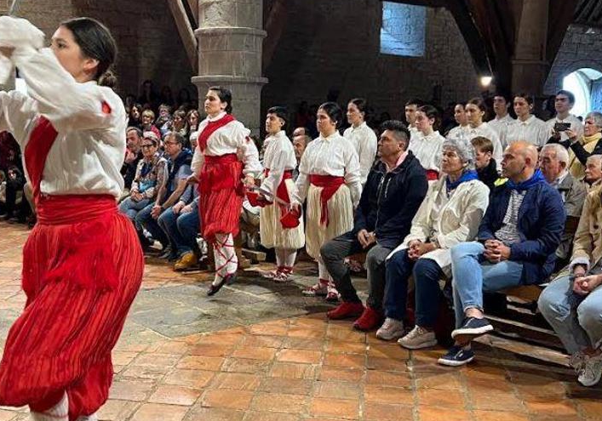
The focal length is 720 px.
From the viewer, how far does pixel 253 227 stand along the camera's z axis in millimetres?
6919

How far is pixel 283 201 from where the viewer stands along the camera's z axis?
20.0ft

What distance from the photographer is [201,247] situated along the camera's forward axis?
21.8 feet

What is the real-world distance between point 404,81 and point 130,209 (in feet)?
36.4

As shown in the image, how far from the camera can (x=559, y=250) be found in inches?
180

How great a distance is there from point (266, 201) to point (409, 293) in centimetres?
161

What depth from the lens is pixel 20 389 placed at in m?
2.01

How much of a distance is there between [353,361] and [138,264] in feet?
6.97

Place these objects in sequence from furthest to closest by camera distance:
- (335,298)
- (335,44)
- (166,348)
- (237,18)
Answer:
(335,44)
(237,18)
(335,298)
(166,348)

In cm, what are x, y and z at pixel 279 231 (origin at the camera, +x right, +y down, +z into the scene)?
(-19, 18, 617)

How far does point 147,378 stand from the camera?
12.2 feet

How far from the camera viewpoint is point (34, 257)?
226 centimetres

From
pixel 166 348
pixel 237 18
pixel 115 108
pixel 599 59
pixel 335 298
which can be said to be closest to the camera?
pixel 115 108

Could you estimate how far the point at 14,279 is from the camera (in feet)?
19.0

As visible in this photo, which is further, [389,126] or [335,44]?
[335,44]

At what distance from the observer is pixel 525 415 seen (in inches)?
139

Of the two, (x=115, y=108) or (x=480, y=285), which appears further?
(x=480, y=285)

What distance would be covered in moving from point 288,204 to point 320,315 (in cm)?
123

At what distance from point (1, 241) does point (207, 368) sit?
468cm

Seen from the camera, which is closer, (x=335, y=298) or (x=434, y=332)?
(x=434, y=332)

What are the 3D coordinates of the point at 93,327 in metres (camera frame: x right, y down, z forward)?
(-0.63, 0.36, 2.16)

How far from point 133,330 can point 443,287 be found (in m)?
1.95

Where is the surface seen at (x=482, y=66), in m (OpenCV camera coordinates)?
(2.94, -2.36, 12.03)
